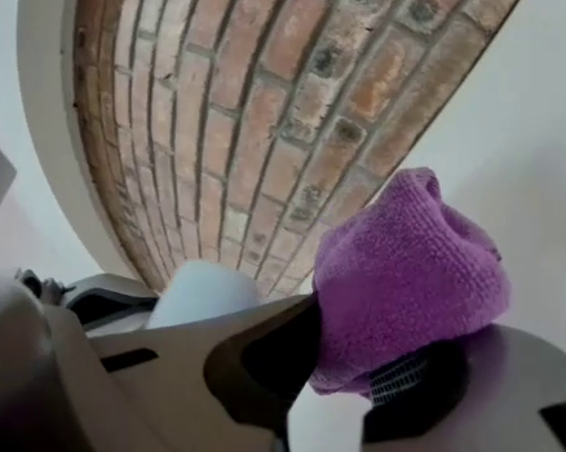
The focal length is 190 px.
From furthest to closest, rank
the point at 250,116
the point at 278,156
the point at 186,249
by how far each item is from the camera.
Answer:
the point at 186,249, the point at 278,156, the point at 250,116

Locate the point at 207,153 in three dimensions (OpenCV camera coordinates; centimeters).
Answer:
(-13.3, -12.0, 32.4)

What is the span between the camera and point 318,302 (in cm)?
9.8

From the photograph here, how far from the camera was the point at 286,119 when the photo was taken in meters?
0.243

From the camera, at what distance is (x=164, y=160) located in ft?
1.208

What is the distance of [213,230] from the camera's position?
1.575ft

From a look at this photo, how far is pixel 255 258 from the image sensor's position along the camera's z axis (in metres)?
0.520

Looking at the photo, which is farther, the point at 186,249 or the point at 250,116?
the point at 186,249

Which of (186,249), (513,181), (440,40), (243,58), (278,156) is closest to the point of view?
(513,181)

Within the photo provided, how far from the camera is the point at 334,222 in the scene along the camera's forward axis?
35.2cm

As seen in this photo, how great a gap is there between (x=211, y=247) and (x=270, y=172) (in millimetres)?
320

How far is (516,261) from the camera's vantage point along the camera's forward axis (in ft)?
0.222

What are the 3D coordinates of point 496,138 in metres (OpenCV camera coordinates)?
(0.174, -0.070, 0.088)

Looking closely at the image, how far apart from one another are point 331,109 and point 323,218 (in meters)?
0.195

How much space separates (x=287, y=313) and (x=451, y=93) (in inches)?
11.04

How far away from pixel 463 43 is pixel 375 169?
0.205 metres

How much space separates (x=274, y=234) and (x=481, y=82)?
424mm

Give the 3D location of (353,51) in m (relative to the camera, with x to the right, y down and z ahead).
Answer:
(0.067, -0.195, 0.156)

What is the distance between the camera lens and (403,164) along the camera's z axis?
224 mm

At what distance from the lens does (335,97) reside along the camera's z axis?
201 mm

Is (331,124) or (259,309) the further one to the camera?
(331,124)

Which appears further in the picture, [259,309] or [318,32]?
[318,32]

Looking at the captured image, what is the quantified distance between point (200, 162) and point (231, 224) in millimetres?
150
